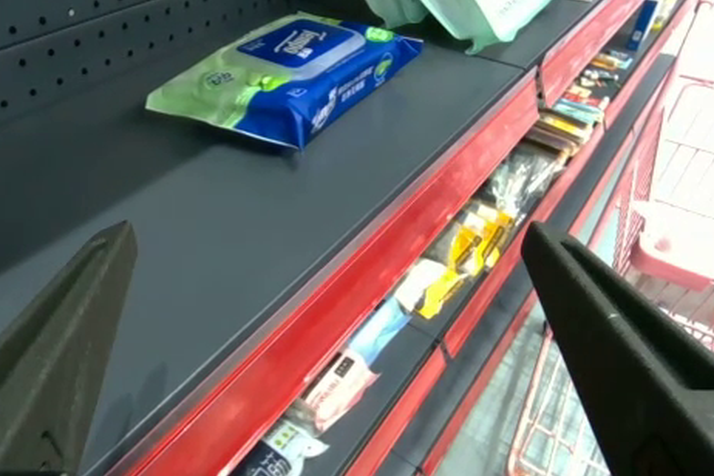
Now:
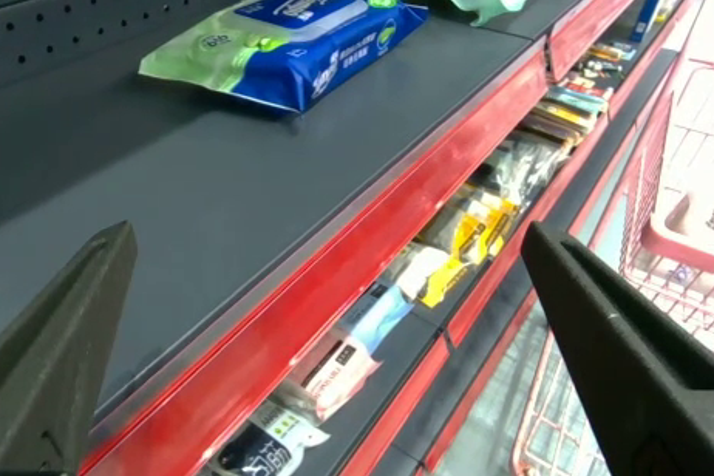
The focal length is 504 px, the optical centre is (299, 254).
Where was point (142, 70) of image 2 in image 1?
[149, 105]
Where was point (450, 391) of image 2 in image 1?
[447, 398]
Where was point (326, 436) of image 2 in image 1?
[325, 447]
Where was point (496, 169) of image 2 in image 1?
[493, 181]
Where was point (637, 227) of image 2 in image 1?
[628, 243]
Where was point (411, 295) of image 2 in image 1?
[409, 307]
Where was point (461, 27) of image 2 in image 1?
[456, 54]
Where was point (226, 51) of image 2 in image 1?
[229, 90]
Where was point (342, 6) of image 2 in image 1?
[340, 42]
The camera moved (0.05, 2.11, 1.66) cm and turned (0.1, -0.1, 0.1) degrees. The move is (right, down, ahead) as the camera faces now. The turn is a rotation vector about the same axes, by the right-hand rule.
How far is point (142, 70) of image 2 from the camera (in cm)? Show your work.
Match in image 1: (149, 105)
Lens distortion: small
With the camera's turn undone = (149, 105) rotated by (-0.1, 0.1, -0.1) degrees = (150, 106)
Shift in y = 106 - 70 = 36 px
Pixels from centre = 106 - 254 = -148 px
Depth = (focal length * move down - pixels from centre * move ahead) / shift = (504 * 2.11 - (-148) * 1.66) / 36 = (1063.44 - (-245.68)) / 36 = 1309.12 / 36 = 36.4 cm
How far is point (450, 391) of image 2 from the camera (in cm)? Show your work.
Match in image 1: (447, 398)
Lens distortion: small
With the camera's turn undone = (447, 398) rotated by (-0.1, 0.1, -0.1) degrees = (448, 399)
Shift in y = 399 - 391 = 8 px, too small to triangulate
Estimated depth ~ 110.9 cm
